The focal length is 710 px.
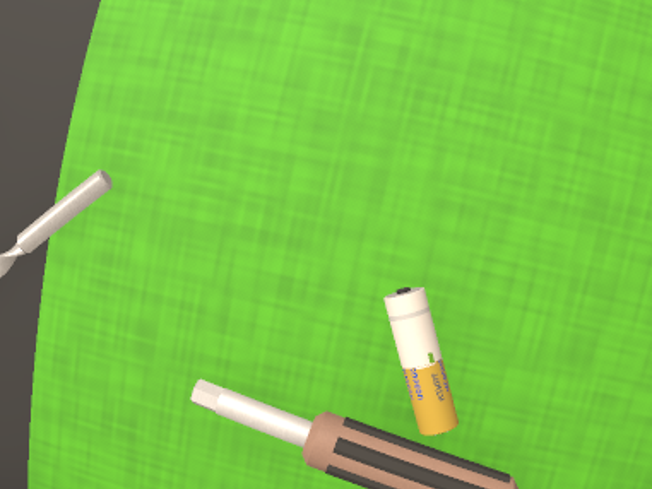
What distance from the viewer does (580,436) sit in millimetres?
239

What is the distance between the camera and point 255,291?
0.253 meters

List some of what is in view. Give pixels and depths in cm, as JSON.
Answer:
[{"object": "screwdriver", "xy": [377, 459], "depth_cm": 22.9}, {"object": "battery", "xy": [421, 359], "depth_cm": 23.2}]

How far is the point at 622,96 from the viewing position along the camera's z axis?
9.03 inches

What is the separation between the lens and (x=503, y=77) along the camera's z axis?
0.772 feet

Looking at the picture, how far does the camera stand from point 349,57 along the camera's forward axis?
0.798 feet

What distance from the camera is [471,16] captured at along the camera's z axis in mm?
236

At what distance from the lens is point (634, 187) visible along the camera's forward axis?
231 millimetres

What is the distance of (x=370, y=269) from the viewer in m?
0.247
